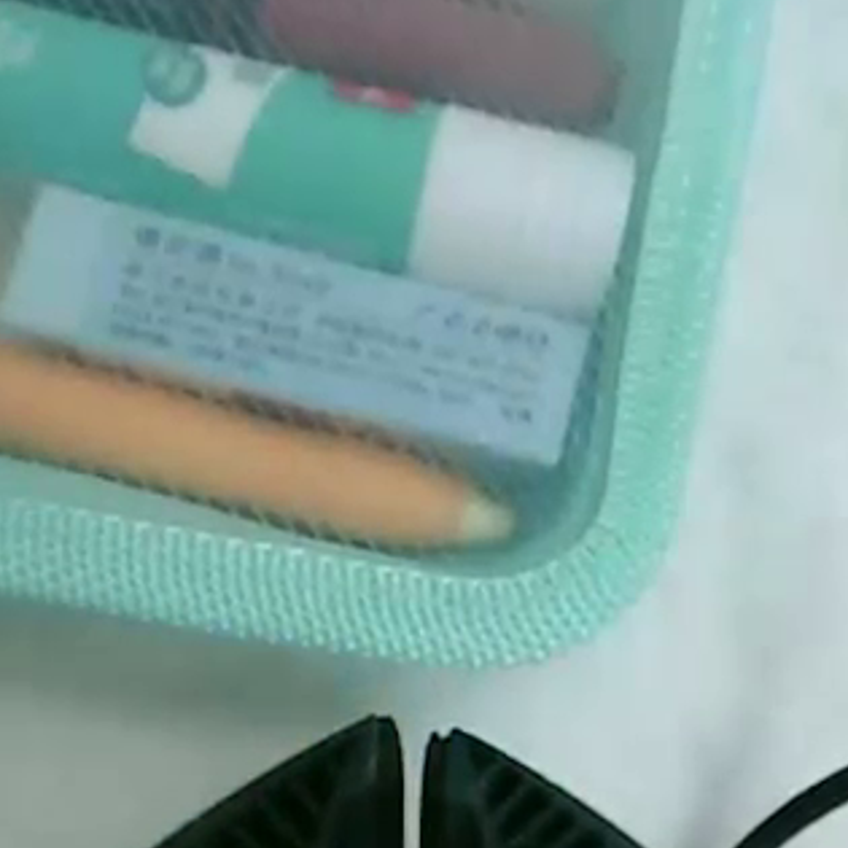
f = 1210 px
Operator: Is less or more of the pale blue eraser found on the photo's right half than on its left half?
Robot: less
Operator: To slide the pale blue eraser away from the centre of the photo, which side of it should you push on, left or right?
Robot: right
